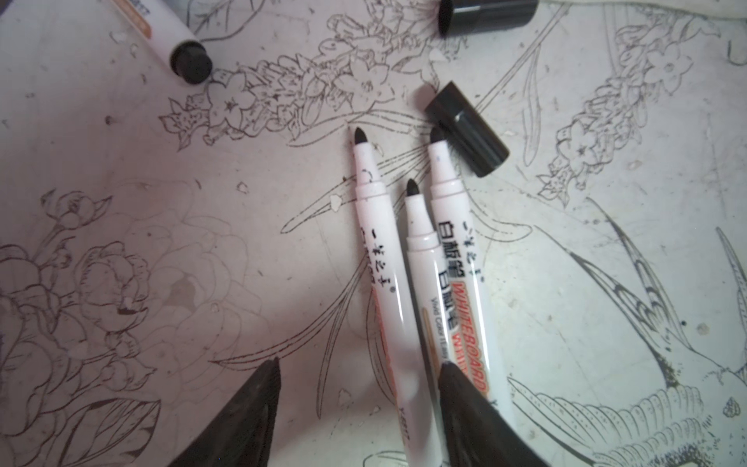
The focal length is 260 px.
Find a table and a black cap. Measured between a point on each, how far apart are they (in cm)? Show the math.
Table: at (121, 263), depth: about 10.1 cm
Black cap: at (467, 129), depth: about 9.7 cm
Offset in the image plane: about 14.0 cm
Depth offset = 10.1 - 9.7 = 0.4 cm
Total distance = sqrt(offset in the image plane^2 + depth offset^2) = sqrt(14.0^2 + 0.4^2) = 14.0 cm
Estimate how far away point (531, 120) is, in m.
0.109
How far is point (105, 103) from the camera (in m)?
0.099
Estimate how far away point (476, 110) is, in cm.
10.8
